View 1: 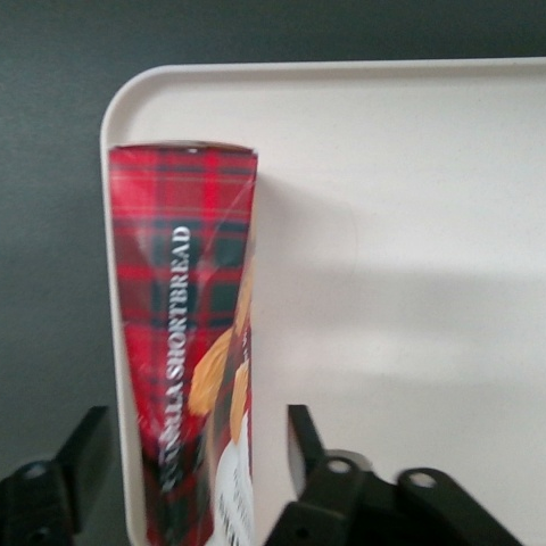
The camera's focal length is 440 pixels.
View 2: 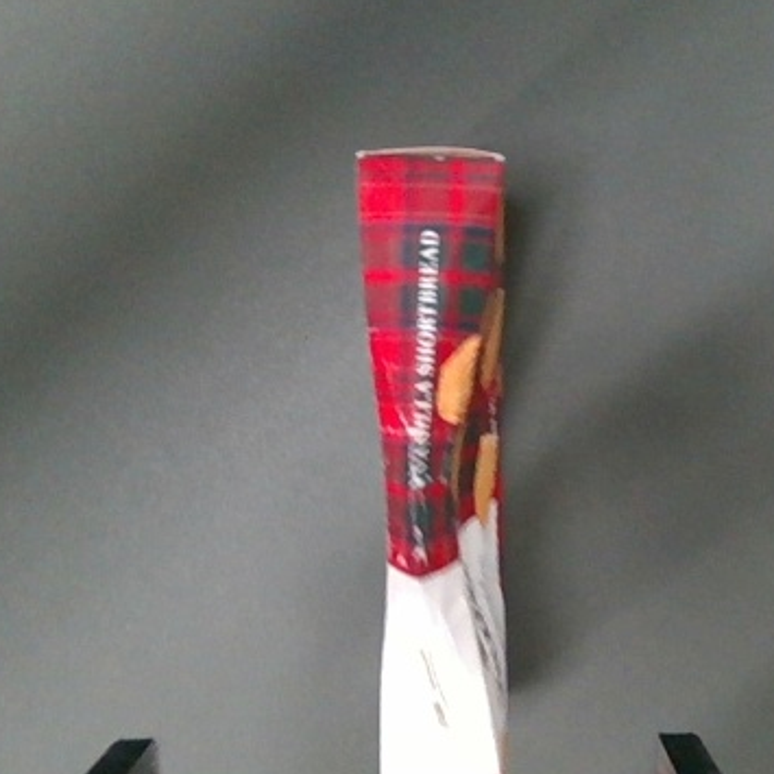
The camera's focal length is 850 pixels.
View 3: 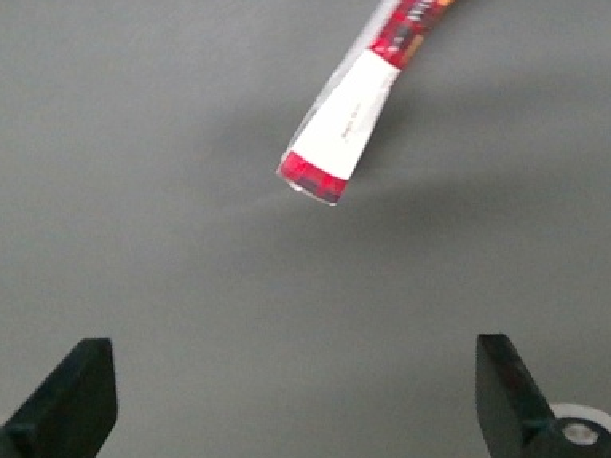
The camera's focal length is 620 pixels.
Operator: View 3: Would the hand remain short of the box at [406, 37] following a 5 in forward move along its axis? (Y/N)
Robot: Y
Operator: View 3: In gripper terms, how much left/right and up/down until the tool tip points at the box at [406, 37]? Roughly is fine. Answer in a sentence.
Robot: The gripper is lined up with the box at [406, 37] once it moves 2 in to the right and 3 in up.
